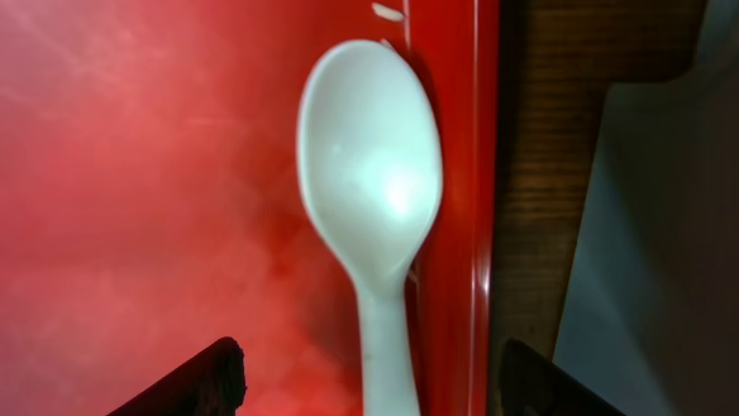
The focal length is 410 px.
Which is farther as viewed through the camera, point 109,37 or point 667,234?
point 667,234

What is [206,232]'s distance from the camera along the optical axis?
0.11 m

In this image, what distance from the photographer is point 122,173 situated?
0.331 feet

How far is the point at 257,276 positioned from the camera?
113mm

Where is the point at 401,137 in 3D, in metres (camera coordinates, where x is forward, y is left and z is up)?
(0.090, -0.007, 0.016)

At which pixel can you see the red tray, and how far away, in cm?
(122, 171), 10.1 cm

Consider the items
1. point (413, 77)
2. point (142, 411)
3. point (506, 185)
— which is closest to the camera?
point (142, 411)

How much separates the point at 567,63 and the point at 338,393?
11.4 centimetres

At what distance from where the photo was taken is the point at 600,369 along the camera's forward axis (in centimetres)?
13.1

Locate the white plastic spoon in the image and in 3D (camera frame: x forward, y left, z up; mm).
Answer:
(373,196), at (95, -1, 3)

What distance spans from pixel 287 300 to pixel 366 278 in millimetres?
28

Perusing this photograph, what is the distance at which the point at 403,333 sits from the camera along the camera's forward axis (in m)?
0.11

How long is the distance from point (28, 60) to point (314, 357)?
0.10 meters

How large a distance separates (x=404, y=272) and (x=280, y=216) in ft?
0.11

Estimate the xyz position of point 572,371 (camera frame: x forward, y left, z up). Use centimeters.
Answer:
(13.2, -6.6, -5.3)

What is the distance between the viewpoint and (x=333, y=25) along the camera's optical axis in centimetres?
9.1

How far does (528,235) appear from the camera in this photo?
0.375 ft

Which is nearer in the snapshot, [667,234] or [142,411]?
[142,411]

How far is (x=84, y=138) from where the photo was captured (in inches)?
3.84
